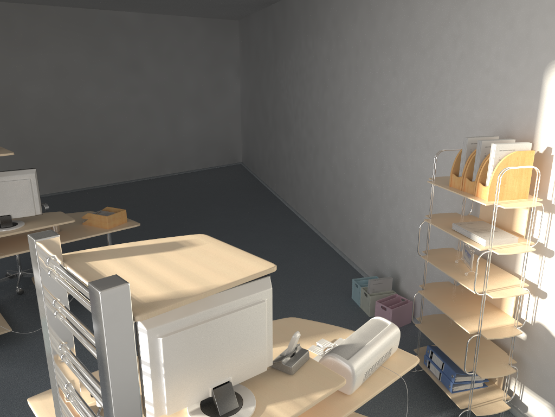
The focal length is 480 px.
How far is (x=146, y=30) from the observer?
8.66 meters

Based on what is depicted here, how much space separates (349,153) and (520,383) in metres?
2.80

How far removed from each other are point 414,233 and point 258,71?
5595 millimetres

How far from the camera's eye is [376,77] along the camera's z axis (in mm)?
4385

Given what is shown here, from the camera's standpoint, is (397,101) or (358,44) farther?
(358,44)

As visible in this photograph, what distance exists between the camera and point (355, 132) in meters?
4.90

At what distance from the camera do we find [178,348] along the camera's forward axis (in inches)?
61.4

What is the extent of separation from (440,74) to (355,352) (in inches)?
88.9

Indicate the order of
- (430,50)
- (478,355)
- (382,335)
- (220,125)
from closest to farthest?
(382,335) → (478,355) → (430,50) → (220,125)

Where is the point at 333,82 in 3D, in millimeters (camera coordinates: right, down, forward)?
(625, -1398, 5355)

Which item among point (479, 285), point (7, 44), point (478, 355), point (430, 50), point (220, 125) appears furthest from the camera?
point (220, 125)

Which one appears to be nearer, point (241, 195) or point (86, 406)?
point (86, 406)

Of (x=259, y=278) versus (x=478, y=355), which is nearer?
(x=259, y=278)

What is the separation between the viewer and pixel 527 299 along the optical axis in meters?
2.82

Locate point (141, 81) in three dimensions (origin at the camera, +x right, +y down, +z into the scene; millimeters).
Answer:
(-2483, -2314, 8789)

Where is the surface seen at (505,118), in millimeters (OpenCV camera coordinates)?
(1363, -536, 2873)

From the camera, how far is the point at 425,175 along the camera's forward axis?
374 centimetres

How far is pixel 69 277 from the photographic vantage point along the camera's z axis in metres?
1.34

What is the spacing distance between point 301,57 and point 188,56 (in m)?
3.76

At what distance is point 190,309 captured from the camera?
1591mm

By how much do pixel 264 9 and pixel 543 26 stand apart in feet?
19.8

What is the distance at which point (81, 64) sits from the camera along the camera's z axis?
26.3 ft

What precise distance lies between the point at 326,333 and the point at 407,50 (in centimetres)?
248
